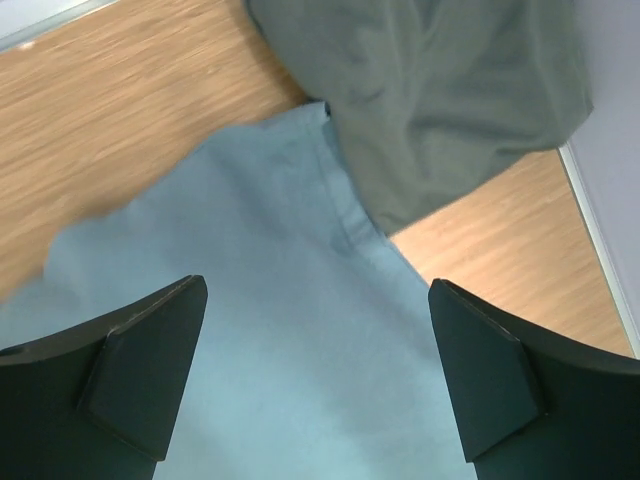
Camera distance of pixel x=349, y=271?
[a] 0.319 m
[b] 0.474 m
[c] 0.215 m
[a] 0.319 m
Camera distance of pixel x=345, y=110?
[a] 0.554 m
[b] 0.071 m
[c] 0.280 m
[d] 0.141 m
[c] 0.280 m
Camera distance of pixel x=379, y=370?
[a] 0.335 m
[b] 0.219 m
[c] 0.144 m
[a] 0.335 m
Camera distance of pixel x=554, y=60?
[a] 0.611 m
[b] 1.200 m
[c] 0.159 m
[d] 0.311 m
[d] 0.311 m
